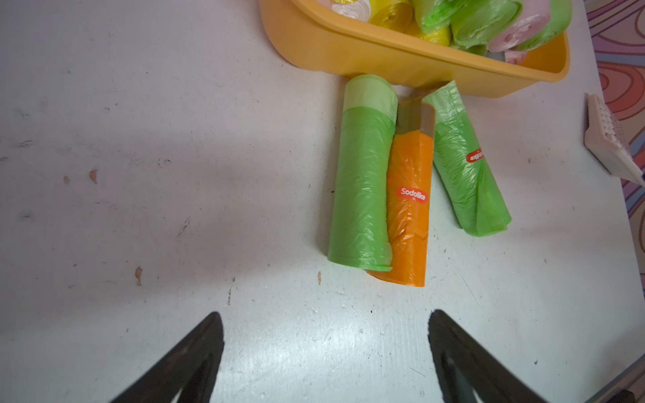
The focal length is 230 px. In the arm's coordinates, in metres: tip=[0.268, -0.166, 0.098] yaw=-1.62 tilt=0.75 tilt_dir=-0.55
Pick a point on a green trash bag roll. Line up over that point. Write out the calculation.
Green trash bag roll: at (359, 244)
Going straight down, the gripper lands at: (277, 287)
Offset right in the picture ≈ 0.050 m
Offset up in the picture ≈ 0.030 m
Picture right, in the arm's axes = (cos(yaw), sin(yaw)) = (cos(-1.62), sin(-1.62)) = (-0.049, -0.999)
Picture up, in the arm's axes = (-sin(yaw), cos(yaw)) = (0.999, -0.049)
Move = offset right × picture right + offset up × picture up = 0.050 × (-0.049, -0.999) + 0.030 × (0.999, -0.049) = (0.028, -0.051) m
New position = tip + move = (0.268, -0.166) + (0.028, -0.051) = (0.296, -0.217) m
Length of the move = √(0.028² + (-0.051)²) = 0.058 m
Lined up already (within 0.02 m)? 0.058 ≥ 0.02, so no
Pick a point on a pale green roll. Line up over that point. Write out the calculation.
Pale green roll: at (433, 14)
Going straight down, the gripper lands at: (277, 287)
Offset right in the picture ≈ 0.108 m
Offset up in the picture ≈ 0.208 m
Picture right, in the arm's axes = (cos(yaw), sin(yaw)) = (cos(-1.62), sin(-1.62)) = (-0.049, -0.999)
Picture up, in the arm's axes = (-sin(yaw), cos(yaw)) = (0.999, -0.049)
Move = offset right × picture right + offset up × picture up = 0.108 × (-0.049, -0.999) + 0.208 × (0.999, -0.049) = (0.202, -0.118) m
New position = tip + move = (0.268, -0.166) + (0.202, -0.118) = (0.470, -0.284) m
Length of the move = √(0.202² + (-0.118)²) = 0.234 m
Lined up already (within 0.02 m)? 0.234 ≥ 0.02, so no
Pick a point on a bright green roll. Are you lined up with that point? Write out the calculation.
Bright green roll: at (484, 17)
Going straight down, the gripper lands at: (277, 287)
Offset right in the picture ≈ 0.149 m
Offset up in the picture ≈ 0.207 m
Picture right, in the arm's axes = (cos(yaw), sin(yaw)) = (cos(-1.62), sin(-1.62)) = (-0.049, -0.999)
Picture up, in the arm's axes = (-sin(yaw), cos(yaw)) = (0.999, -0.049)
Move = offset right × picture right + offset up × picture up = 0.149 × (-0.049, -0.999) + 0.207 × (0.999, -0.049) = (0.199, -0.159) m
New position = tip + move = (0.268, -0.166) + (0.199, -0.159) = (0.467, -0.325) m
Length of the move = √(0.199² + (-0.159)²) = 0.255 m
Lined up (within 0.02 m)? 0.255 ≥ 0.02, so no
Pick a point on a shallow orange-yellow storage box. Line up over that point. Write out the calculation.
Shallow orange-yellow storage box: at (323, 41)
Going straight down, the gripper lands at: (277, 287)
Offset right in the picture ≈ 0.012 m
Offset up in the picture ≈ 0.158 m
Picture right, in the arm's axes = (cos(yaw), sin(yaw)) = (cos(-1.62), sin(-1.62)) = (-0.049, -0.999)
Picture up, in the arm's axes = (-sin(yaw), cos(yaw)) = (0.999, -0.049)
Move = offset right × picture right + offset up × picture up = 0.012 × (-0.049, -0.999) + 0.158 × (0.999, -0.049) = (0.157, -0.020) m
New position = tip + move = (0.268, -0.166) + (0.157, -0.020) = (0.425, -0.186) m
Length of the move = √(0.157² + (-0.020)²) = 0.158 m
Lined up already (within 0.02 m)? 0.158 ≥ 0.02, so no
